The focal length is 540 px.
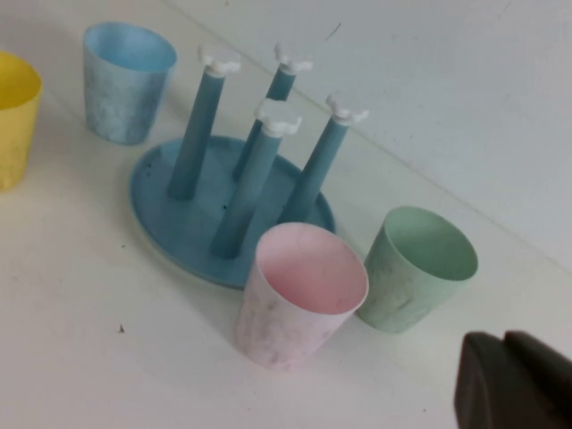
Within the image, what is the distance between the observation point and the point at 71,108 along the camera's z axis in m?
0.507

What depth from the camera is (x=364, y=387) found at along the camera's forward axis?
404 mm

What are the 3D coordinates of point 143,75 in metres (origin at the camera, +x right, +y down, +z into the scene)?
(-0.113, -0.121, 0.438)

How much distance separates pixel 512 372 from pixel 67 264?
351 mm

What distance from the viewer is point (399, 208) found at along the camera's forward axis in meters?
0.431

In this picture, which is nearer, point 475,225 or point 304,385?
point 304,385

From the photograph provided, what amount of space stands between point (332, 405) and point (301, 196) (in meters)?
0.171

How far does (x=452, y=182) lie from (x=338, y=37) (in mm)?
218

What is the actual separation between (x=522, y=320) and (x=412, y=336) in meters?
0.141

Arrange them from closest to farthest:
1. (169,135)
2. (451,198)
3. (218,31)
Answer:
(169,135) → (451,198) → (218,31)

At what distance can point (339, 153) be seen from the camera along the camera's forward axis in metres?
0.625

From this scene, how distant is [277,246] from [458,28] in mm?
349

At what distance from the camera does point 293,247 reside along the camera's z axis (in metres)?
0.379

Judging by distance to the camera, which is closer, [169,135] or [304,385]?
[304,385]

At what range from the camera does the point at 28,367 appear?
327 mm

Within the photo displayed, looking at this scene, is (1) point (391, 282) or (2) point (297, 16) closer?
(1) point (391, 282)

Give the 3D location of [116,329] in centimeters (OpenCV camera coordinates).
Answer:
(-11.2, 6.9, 36.5)

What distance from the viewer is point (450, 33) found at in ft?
1.883

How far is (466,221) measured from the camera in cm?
61.8

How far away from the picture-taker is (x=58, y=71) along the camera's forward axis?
21.25 inches

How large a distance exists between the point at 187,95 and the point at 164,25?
144 mm

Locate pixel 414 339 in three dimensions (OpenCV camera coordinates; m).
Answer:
(0.109, 0.095, 0.458)

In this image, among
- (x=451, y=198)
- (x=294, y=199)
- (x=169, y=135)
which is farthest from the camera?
(x=451, y=198)
